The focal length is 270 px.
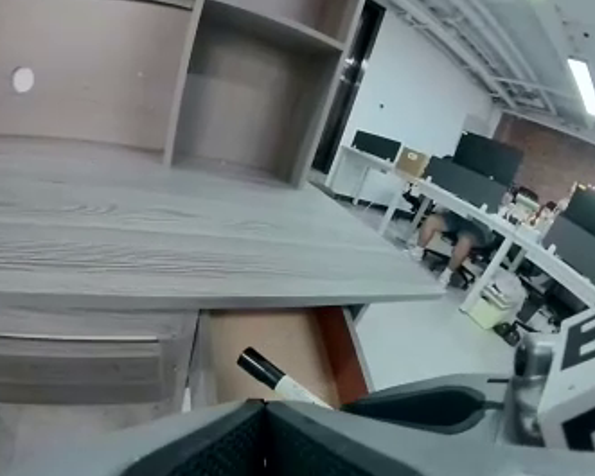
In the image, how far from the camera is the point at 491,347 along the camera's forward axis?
171.0cm

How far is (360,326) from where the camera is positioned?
140.6cm

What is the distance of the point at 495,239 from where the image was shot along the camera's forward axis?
2.445 metres

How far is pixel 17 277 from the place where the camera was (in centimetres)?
11.6

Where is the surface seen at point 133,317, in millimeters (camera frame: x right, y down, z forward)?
(-139, 66, 199)

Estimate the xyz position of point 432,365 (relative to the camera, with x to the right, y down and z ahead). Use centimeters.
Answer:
(74.2, 66.6, 130.2)

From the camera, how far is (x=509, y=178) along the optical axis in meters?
1.912

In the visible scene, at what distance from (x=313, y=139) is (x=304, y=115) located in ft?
0.230

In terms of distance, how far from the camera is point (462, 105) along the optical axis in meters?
4.254

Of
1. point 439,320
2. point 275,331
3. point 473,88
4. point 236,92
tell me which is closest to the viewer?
point 275,331

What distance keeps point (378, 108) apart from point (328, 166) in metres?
1.108

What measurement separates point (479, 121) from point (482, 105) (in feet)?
1.005

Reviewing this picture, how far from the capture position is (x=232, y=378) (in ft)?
0.875

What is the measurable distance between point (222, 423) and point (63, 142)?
55.1 centimetres

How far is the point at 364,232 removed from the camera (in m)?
0.425

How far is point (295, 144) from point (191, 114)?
0.217 metres

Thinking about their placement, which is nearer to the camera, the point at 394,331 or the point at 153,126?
the point at 153,126

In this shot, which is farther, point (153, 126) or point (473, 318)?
point (473, 318)

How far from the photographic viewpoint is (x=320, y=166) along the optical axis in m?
3.819

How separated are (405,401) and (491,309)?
231.3cm

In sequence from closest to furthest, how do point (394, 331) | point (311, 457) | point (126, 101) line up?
point (311, 457) → point (126, 101) → point (394, 331)

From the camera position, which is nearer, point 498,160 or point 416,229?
point 498,160

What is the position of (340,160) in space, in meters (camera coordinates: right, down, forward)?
(0.589, -1.050, 3.664)
